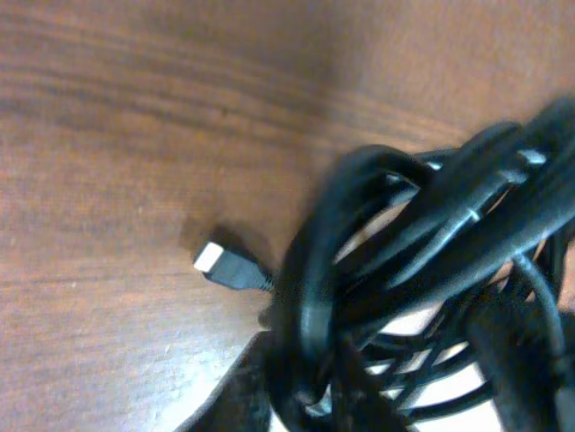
the surface at (43, 181) distance to camera	157 mm
camera range to the surface at (573, 387)	127 mm
closer to viewer the surface at (552, 63) vs the surface at (68, 408)	the surface at (68, 408)
the surface at (515, 351) z distance from camera	134 mm
range the surface at (43, 181) to the surface at (68, 408)	101 mm
sensor-to-surface at (19, 75) distance	147 mm
camera range to the surface at (209, 144)	190 mm
dist the surface at (515, 351) to the surface at (19, 75)	206 mm
